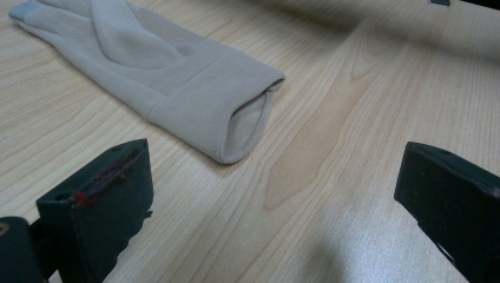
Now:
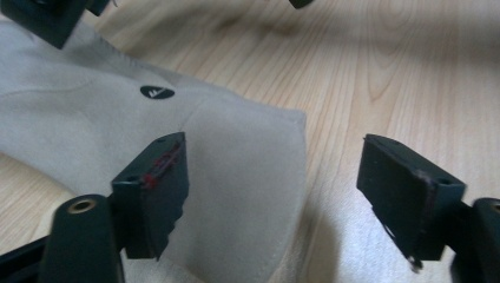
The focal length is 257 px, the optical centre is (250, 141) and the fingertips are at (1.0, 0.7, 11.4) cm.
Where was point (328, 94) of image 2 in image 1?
[318, 70]
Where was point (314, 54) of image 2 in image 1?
[322, 37]
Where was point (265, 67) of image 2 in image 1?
[281, 42]
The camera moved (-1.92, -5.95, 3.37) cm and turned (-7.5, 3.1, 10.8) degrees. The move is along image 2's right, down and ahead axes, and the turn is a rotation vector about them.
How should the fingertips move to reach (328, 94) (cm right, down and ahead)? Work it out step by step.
Match in image 1: (318, 70)
Lens distortion: small
Corrected for the turn = (318, 70) rotated by (7.5, -3.1, -10.8) degrees = (288, 23)
Parallax in y = 23 − 94 = -71 px
Pixels from centre = 23 − 141 = -118 px
Depth = (focal length × move down − pixels from centre × move ahead) / parallax = (257 × (-5.95) − (-118) × 3.37) / (-71) = (-1529.15 − (-397.66)) / (-71) = -1131.49 / (-71) = 15.9 cm
Right of the camera = (x − centre x) × depth / focal length = (328 − 250) × 15.9 / 257 = 4.8 cm
Down from the camera = (y − centre y) × depth / focal length = (94 − 141) × 15.9 / 257 = -2.9 cm
Offset = (right, down, depth) − fingertips = (4.8, -2.9, 15.9) − (1.0, 0.7, 11.4) = (3.8, -3.6, 4.5) cm
Between the fingers? no
